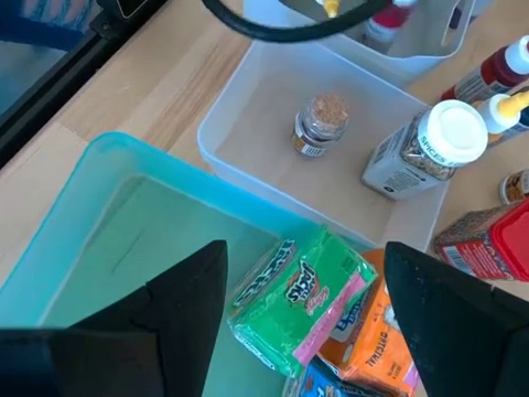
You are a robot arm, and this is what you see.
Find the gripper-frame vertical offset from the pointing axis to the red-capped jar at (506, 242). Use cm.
Move the gripper 6.5 centimetres down.
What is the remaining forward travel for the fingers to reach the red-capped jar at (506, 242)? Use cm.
Close to 13.2 centimetres.
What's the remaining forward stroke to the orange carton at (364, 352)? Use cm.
Estimated 4.2 centimetres.
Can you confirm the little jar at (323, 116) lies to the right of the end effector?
yes
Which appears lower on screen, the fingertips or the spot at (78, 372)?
The spot at (78, 372) is lower in the image.
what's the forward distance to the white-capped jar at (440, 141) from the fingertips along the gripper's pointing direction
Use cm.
Roughly 13.4 centimetres ahead of the tips.
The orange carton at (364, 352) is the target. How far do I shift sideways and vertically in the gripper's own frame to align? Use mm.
It's 33 millimetres to the right and 78 millimetres down in the gripper's frame.
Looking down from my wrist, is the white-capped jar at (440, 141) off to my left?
no
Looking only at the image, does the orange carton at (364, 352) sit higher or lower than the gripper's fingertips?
In the image, the orange carton at (364, 352) appears lower than the gripper's fingertips.
